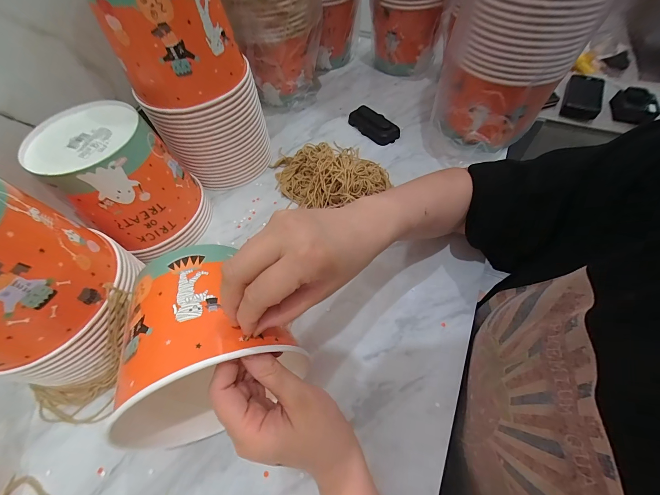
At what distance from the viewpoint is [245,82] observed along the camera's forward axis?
1.319 ft

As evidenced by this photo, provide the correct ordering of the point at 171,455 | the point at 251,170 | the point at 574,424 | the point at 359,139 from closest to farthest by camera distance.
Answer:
the point at 574,424
the point at 171,455
the point at 251,170
the point at 359,139

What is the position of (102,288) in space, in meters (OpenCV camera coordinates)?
(-0.229, 0.042, 0.283)

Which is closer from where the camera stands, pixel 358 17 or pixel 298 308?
pixel 298 308

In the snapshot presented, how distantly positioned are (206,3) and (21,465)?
0.541 m

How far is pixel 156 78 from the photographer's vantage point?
13.49 inches

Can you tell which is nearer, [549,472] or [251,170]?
[549,472]

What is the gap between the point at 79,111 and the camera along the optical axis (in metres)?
0.357

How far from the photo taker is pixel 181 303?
233 mm

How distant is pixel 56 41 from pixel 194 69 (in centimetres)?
20.1

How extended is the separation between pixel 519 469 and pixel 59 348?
0.412 m

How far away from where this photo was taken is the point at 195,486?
0.285 m

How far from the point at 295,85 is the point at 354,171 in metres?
0.268

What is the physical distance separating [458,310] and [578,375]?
0.158 metres

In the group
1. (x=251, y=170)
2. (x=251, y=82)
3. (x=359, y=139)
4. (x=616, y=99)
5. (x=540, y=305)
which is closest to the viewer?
(x=540, y=305)

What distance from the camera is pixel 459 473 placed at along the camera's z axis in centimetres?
29.4

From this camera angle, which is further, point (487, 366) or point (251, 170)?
point (251, 170)

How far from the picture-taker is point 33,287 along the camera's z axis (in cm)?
23.1

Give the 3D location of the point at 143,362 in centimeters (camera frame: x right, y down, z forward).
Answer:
(-13.5, 8.3, 20.4)

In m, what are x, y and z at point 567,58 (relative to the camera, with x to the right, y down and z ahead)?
(0.306, -0.244, 0.363)

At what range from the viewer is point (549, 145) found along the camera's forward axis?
0.697 meters

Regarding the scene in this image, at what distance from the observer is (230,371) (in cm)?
21.2

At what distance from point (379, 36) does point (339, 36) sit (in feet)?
0.301
